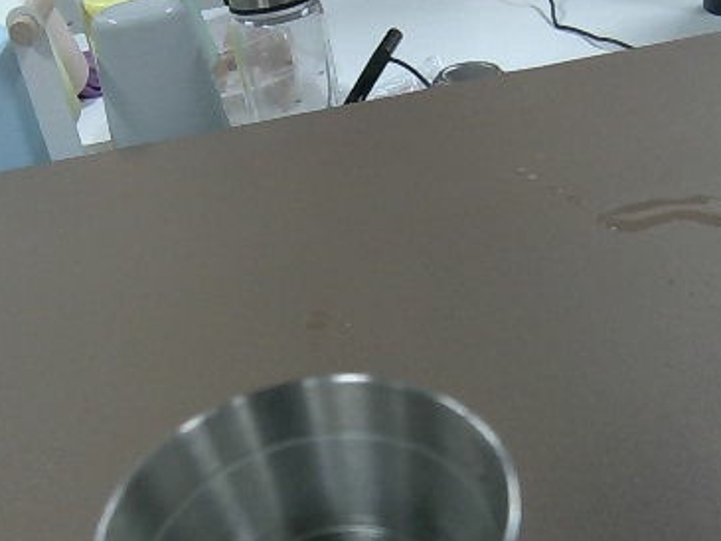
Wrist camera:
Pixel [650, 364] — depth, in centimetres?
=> 29.4
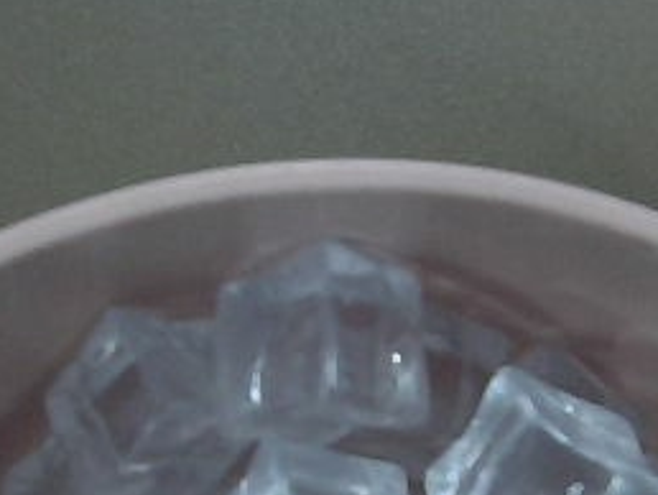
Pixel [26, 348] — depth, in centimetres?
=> 16.1
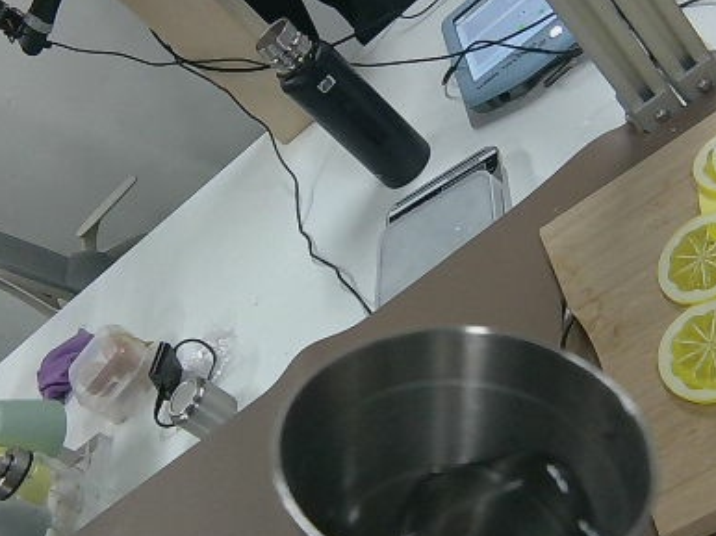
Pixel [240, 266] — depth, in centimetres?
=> 115.9
